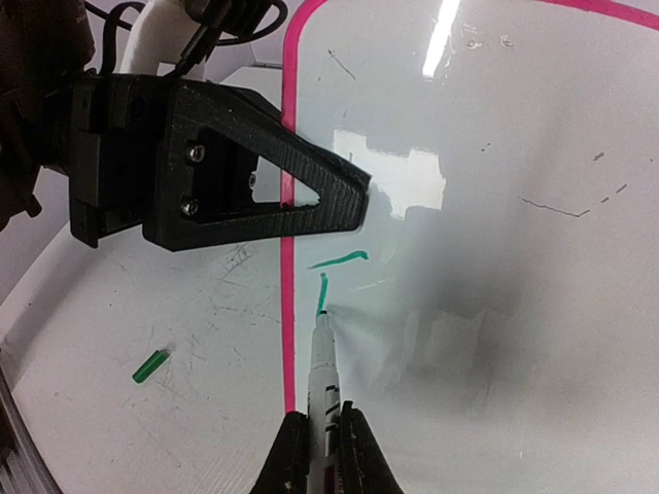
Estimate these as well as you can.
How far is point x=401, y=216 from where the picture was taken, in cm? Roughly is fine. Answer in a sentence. Seen from the camera, point x=401, y=216 lies at a depth of 12 cm.
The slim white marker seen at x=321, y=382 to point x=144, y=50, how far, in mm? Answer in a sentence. The distance from the slim white marker seen at x=321, y=382 to point x=144, y=50 is 145 mm.
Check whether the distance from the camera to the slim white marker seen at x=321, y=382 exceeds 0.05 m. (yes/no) Yes.
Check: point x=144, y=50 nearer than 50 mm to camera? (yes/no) No.
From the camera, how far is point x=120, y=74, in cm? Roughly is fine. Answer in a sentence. Relative to the camera, point x=120, y=74 sits at a depth of 10 cm.
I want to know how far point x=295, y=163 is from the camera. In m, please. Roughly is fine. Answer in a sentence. The camera is separated from point x=295, y=163 by 0.12 m.
